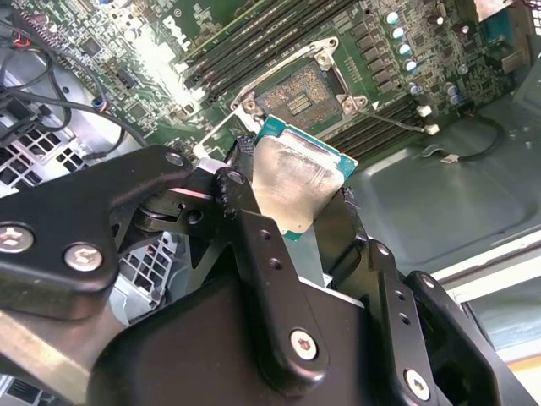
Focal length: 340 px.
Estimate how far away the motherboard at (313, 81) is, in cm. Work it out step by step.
True size ≈ 34.4 cm
Endpoints: (102, 81), (512, 81)
Size in pixels = 512 - 102 = 410 px
Distance from the camera = focal length · true size / size in pixels = 340 · 34.4 / 410 = 28.5 cm
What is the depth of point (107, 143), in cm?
32.4
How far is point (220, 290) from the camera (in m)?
0.07
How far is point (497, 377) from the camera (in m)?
0.08
